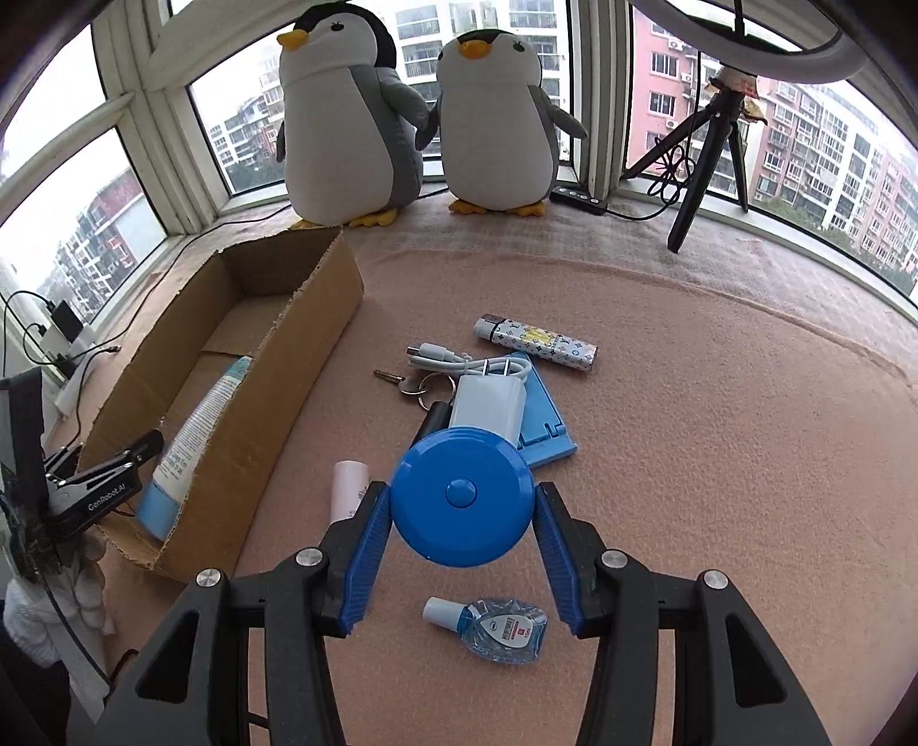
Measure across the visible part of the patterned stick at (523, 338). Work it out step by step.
Real size ≈ 8.2 cm
Opposite edges: (475, 323), (594, 360)
Apparent size = √((594 - 475)² + (360 - 323)²) = 125 px
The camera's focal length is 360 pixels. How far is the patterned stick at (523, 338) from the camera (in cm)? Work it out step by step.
Distance from the camera = focal length × real size / apparent size = 360 × 8.2 / 125 = 23.6 cm
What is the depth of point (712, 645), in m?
0.043
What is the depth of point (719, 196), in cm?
32.2
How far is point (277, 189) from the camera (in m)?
0.479
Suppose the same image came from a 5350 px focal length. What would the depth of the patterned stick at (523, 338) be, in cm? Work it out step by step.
Distance from the camera = focal length × real size / apparent size = 5350 × 8.2 / 125 = 351.0 cm
